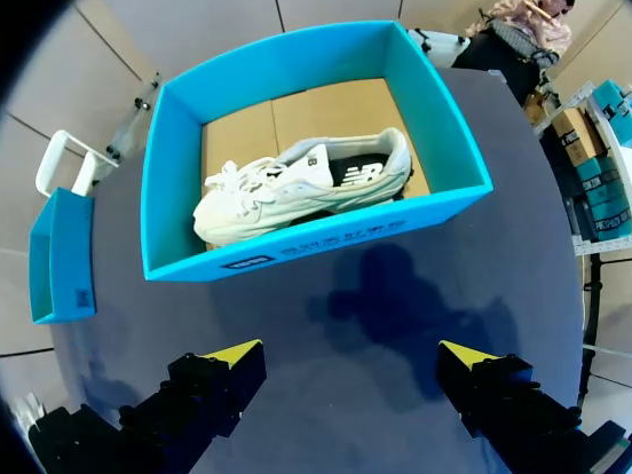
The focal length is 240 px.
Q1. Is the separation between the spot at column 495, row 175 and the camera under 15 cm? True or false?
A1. false

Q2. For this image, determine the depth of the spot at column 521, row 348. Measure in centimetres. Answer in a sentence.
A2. In camera coordinates, the spot at column 521, row 348 has a depth of 26.1 cm.

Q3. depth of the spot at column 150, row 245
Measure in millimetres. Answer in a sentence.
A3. The camera sees the spot at column 150, row 245 at a depth of 229 mm.

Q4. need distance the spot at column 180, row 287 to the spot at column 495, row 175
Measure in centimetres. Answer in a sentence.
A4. The vector from the spot at column 180, row 287 to the spot at column 495, row 175 has a length of 56.8 cm.

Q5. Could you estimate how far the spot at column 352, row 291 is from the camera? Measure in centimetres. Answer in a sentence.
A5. Along the camera's viewing axis, the spot at column 352, row 291 is 32.0 cm out.

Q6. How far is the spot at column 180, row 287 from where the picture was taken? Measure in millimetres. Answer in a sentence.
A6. Relative to the camera, the spot at column 180, row 287 sits at a depth of 357 mm.

